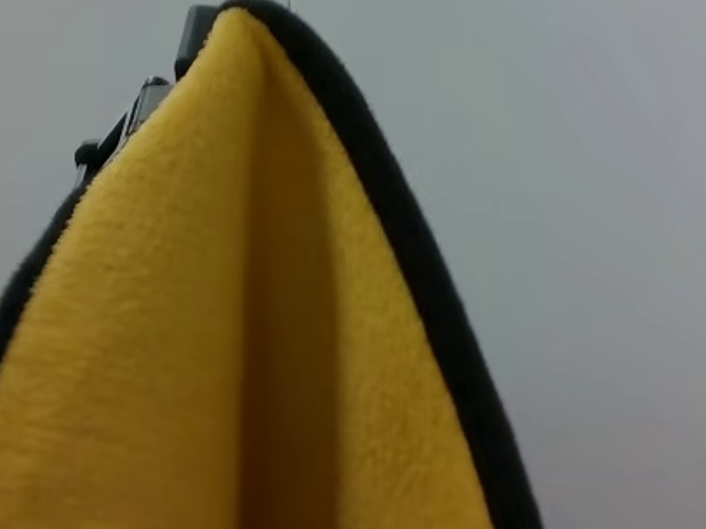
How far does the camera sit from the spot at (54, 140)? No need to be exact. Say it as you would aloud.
Twenty-eight inches.
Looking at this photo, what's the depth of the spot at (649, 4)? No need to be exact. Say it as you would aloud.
Thirty-two inches.
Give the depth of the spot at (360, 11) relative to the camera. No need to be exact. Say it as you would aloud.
Thirty inches.
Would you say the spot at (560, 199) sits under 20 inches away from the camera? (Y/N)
N.
